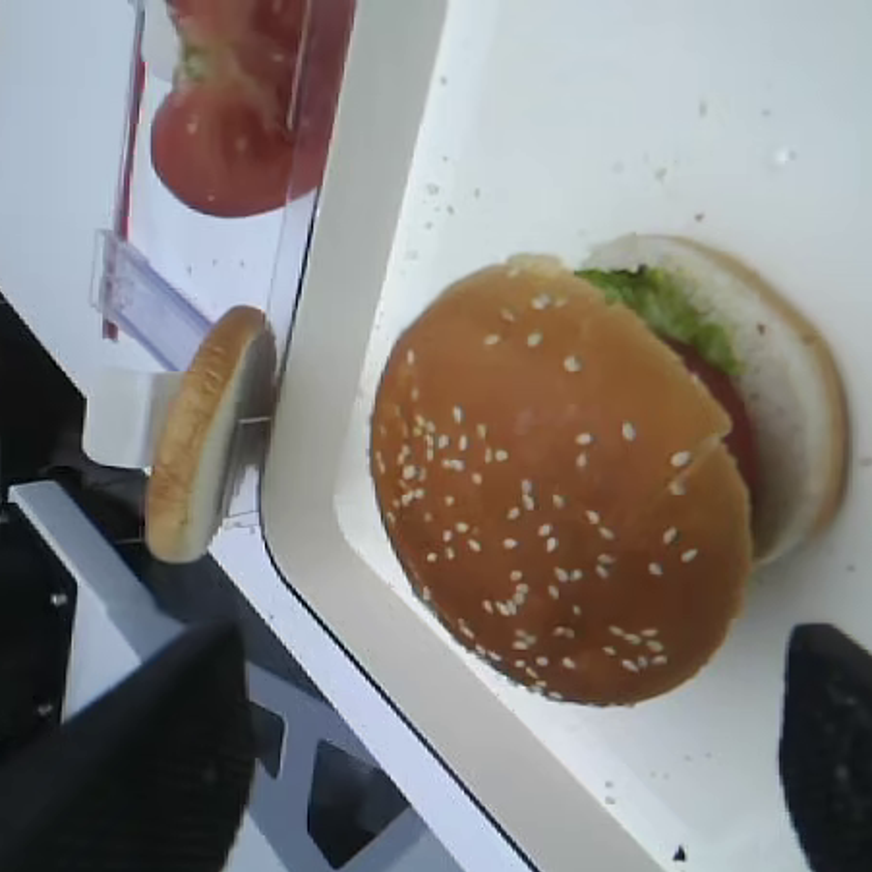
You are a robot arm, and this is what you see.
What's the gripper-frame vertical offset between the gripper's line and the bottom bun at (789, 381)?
14 mm up.
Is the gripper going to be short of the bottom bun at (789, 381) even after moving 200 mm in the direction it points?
No.
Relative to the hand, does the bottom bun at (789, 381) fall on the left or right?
Right.
